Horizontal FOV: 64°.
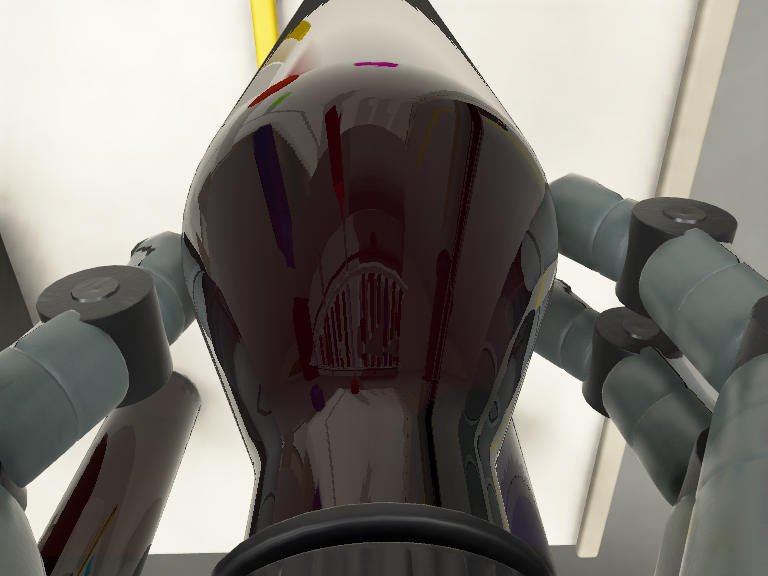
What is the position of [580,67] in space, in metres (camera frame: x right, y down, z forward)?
(0.146, -0.164, 0.456)

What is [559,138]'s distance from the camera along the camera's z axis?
19.03 inches

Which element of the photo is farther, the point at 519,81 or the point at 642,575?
the point at 642,575

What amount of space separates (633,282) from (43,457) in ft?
0.312

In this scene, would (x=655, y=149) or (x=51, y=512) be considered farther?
(x=51, y=512)

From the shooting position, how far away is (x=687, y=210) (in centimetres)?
10.1

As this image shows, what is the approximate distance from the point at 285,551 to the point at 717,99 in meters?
1.434

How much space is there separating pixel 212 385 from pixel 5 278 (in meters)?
0.202

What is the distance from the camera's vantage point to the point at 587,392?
11.9 cm

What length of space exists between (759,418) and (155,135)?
48.7cm

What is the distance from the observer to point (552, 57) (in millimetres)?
452

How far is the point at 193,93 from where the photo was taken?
461 mm

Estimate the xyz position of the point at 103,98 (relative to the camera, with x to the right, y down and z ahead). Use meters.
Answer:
(-0.212, -0.143, 0.462)

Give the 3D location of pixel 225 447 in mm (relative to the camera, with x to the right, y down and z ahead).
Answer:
(-167, 168, 645)

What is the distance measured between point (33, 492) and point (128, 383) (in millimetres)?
701

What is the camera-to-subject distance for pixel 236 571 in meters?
0.051

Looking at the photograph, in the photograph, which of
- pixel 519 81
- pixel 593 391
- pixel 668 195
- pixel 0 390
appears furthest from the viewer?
pixel 668 195

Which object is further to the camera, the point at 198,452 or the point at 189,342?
the point at 198,452

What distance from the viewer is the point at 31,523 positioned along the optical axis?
700mm

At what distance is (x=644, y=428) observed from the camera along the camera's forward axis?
0.098 meters

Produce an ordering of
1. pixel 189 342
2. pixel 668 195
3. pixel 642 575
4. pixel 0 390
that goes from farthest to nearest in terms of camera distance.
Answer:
pixel 642 575, pixel 189 342, pixel 668 195, pixel 0 390

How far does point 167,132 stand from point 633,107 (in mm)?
361

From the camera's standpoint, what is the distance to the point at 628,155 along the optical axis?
1.612 ft
